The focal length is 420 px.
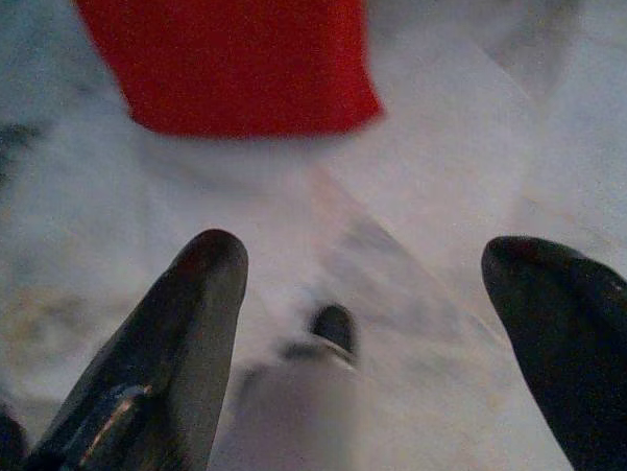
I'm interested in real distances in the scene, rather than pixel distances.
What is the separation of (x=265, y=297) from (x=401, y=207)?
0.246 m

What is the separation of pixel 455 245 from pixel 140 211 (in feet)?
1.657

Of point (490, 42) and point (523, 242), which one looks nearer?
point (523, 242)

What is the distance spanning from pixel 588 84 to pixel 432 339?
45.3cm

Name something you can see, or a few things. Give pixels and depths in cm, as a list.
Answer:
- pillow [222, 48]: 48.3 cm

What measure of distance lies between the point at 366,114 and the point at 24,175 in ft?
2.140

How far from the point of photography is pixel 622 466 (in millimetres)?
62

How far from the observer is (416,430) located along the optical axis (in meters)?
0.617

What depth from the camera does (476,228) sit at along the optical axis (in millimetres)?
629

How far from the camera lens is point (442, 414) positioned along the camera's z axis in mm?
615

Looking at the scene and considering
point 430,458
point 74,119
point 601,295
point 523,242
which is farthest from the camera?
point 74,119

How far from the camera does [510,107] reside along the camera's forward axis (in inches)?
25.20

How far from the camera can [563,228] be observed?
61.9 cm

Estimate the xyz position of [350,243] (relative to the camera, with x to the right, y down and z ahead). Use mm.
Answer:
(55, 11, 643)

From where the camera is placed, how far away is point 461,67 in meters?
0.650

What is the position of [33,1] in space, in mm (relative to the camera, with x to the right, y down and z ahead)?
(-564, -471, 840)

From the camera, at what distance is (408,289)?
2.071 ft

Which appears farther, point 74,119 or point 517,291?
point 74,119
